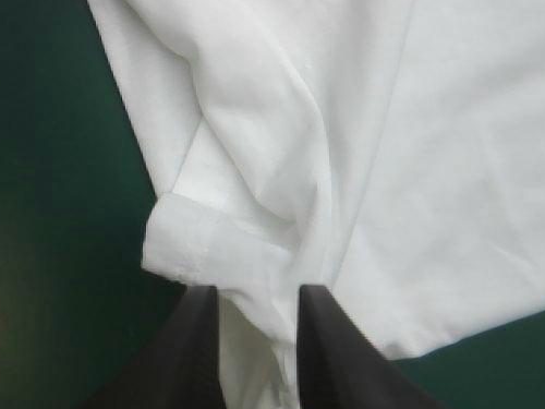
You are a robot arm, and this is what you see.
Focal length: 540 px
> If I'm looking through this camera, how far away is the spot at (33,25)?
about 8.8 inches
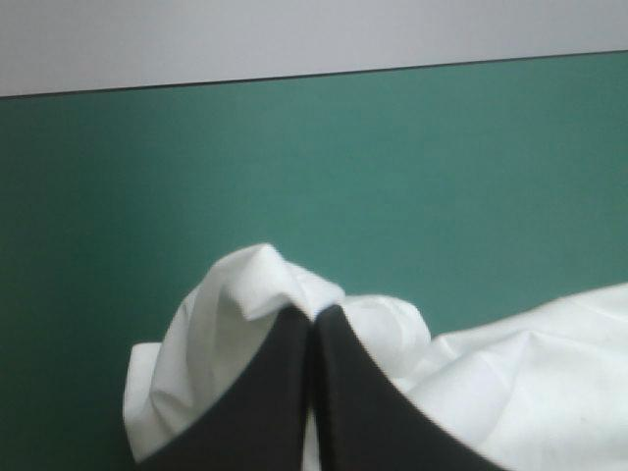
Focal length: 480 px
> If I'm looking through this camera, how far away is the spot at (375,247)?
about 10.2 inches
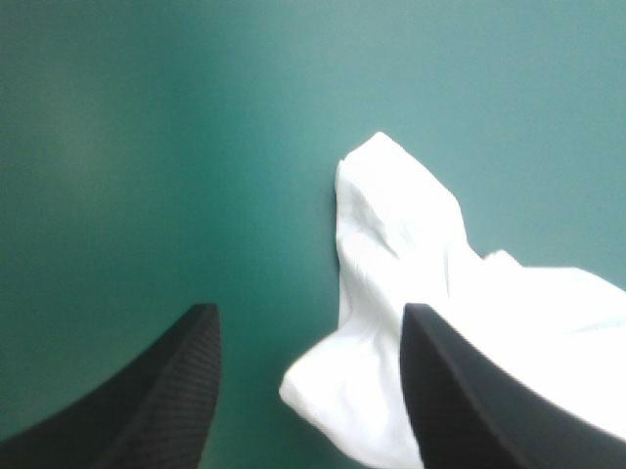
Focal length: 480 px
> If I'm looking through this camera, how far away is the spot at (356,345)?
about 10.0 inches
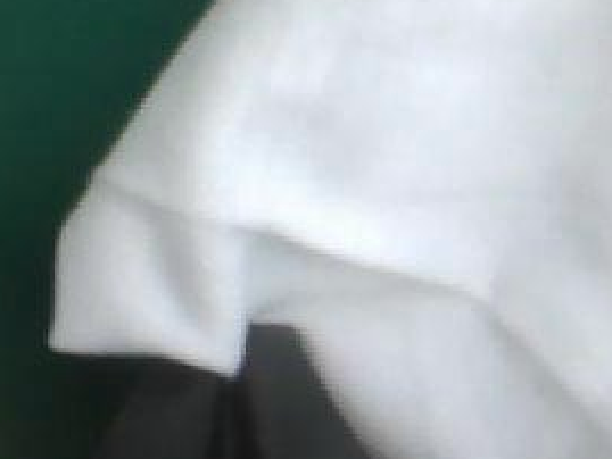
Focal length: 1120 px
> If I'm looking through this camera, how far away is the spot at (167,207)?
about 4.3 inches
